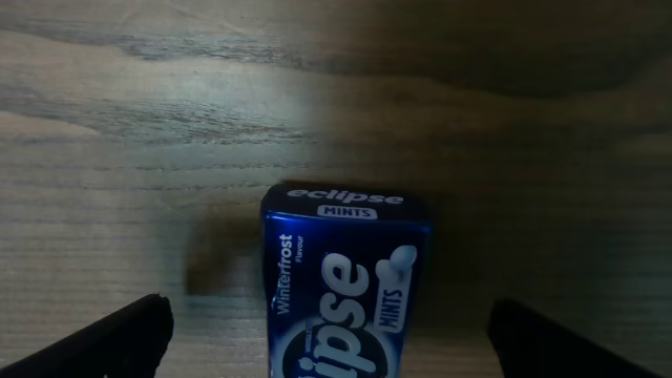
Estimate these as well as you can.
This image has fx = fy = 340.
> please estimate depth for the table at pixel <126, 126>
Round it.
9 cm
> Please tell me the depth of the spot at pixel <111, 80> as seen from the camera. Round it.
9 cm
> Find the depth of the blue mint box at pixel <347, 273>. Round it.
8 cm
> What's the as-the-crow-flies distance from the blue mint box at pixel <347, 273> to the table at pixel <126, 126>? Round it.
7 cm
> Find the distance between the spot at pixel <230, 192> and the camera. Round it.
9 cm
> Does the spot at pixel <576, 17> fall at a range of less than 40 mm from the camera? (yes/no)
no
